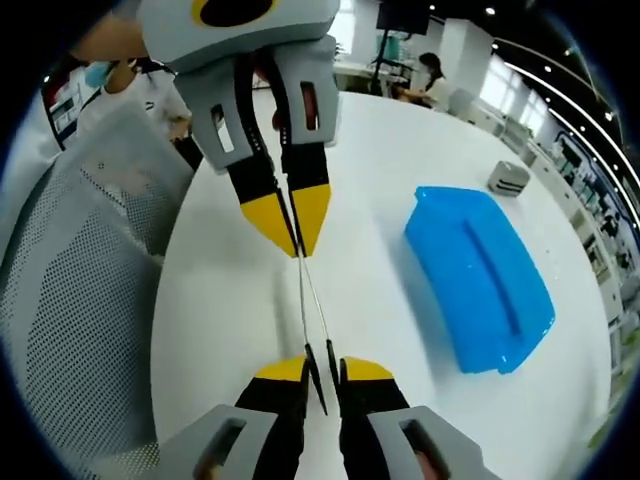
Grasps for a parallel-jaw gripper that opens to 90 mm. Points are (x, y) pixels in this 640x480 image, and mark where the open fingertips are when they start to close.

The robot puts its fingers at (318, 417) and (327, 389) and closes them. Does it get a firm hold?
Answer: No

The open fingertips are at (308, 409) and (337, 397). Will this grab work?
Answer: Yes

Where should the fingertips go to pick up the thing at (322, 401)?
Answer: [[304, 408], [341, 399]]

